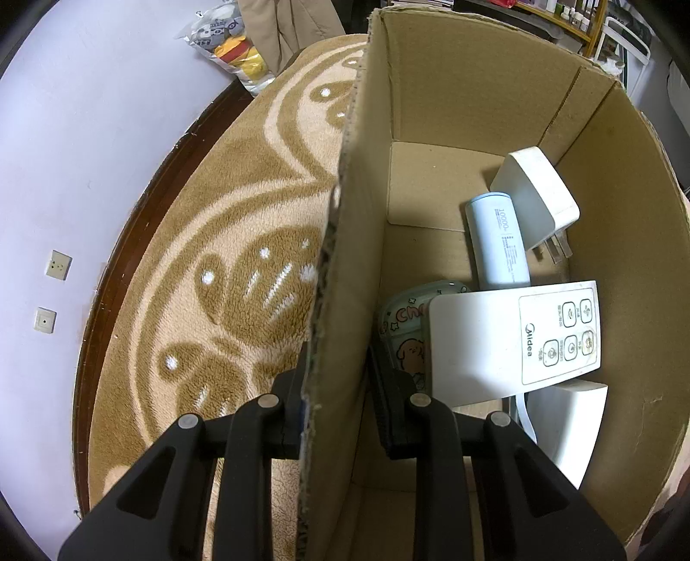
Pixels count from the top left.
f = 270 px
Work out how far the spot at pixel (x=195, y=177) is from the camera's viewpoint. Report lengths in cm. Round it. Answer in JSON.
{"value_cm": 23}
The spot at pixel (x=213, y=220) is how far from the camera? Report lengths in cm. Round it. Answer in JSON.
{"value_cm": 20}
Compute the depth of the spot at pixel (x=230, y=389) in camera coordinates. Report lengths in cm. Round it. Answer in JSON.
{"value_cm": 16}
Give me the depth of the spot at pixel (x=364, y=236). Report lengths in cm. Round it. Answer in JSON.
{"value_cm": 8}
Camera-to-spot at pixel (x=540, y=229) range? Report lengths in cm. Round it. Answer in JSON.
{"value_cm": 11}
